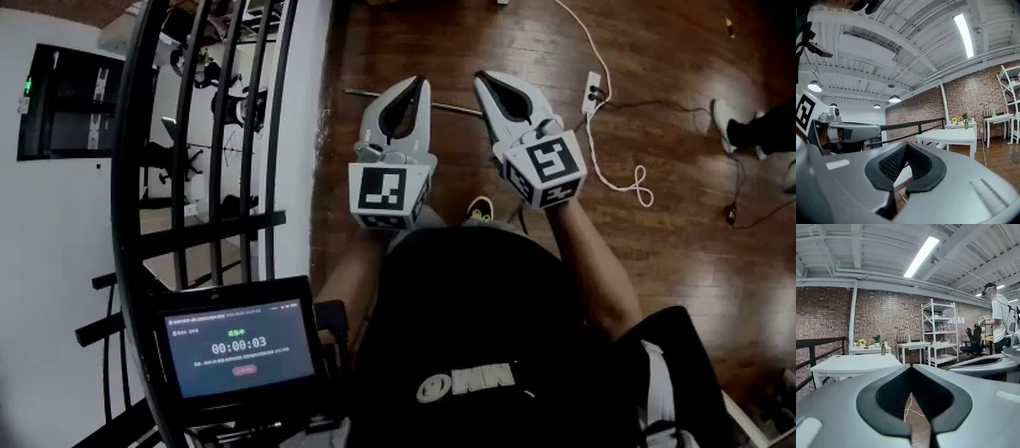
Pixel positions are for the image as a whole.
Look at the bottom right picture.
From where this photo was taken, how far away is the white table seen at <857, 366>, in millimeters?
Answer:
The camera is 795mm from the white table seen at <857, 366>.
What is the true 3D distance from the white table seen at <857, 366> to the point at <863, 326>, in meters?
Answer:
It comes to 1.792m.
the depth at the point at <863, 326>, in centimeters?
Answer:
It's roughly 236.7cm from the lens.
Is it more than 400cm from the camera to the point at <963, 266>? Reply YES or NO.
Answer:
NO
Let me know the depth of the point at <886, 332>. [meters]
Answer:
Estimated at 2.605m.
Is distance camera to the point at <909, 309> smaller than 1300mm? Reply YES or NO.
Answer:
NO
